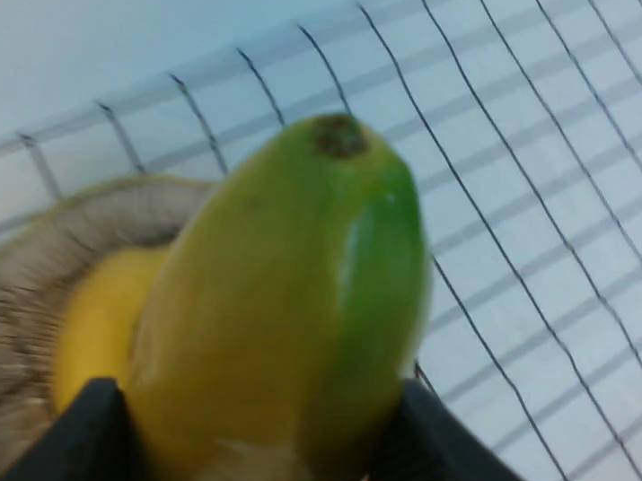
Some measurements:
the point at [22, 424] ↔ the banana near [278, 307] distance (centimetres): 29.7
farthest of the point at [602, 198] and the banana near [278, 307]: point at [602, 198]
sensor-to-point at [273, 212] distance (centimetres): 9.0
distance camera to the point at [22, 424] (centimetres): 34.7
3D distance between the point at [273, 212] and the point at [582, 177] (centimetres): 50.2
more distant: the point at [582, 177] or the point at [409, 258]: point at [582, 177]
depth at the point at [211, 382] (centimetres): 9.2
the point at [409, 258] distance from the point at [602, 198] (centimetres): 49.5
